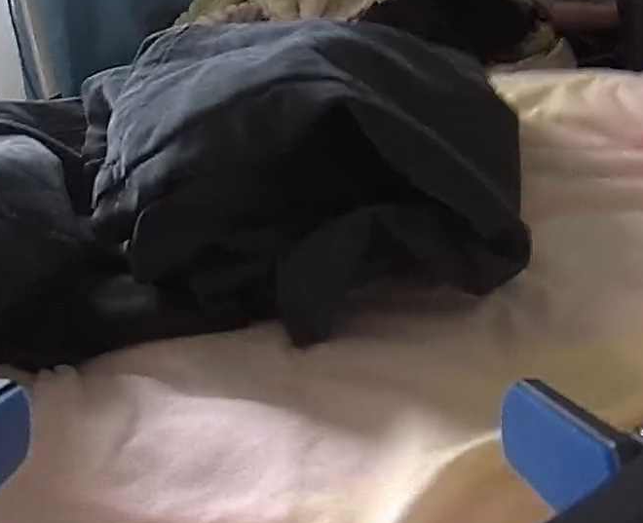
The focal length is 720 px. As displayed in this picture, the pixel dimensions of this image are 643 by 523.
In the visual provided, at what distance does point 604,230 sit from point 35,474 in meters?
0.302

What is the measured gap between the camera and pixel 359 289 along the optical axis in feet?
1.146

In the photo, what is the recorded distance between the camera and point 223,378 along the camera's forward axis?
314 millimetres

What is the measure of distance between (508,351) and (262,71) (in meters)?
0.163

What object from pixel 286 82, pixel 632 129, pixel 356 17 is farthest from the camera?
pixel 356 17

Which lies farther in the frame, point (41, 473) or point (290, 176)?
point (290, 176)

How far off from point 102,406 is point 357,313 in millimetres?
127

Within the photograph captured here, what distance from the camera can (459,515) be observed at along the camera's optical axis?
0.209 metres

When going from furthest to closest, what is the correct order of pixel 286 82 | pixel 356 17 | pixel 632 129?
pixel 356 17 > pixel 632 129 > pixel 286 82

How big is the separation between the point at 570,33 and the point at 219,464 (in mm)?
1181

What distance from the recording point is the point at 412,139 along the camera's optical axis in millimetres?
296

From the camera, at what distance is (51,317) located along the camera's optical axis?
0.340 meters

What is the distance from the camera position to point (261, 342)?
0.343 meters

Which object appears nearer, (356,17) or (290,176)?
(290,176)

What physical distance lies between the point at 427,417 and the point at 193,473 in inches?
3.42

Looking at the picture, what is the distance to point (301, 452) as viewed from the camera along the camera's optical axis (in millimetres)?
255

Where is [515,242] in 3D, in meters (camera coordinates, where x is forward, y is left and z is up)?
(0.295, -0.080, 0.007)

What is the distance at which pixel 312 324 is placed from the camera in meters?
0.331

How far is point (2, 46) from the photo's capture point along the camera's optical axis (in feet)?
4.237

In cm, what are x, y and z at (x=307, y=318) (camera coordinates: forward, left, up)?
(33.2, 0.6, -2.6)

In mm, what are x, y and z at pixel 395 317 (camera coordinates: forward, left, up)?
(339, -34, -26)

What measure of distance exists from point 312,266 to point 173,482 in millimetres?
123

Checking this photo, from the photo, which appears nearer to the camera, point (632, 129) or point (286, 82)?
point (286, 82)
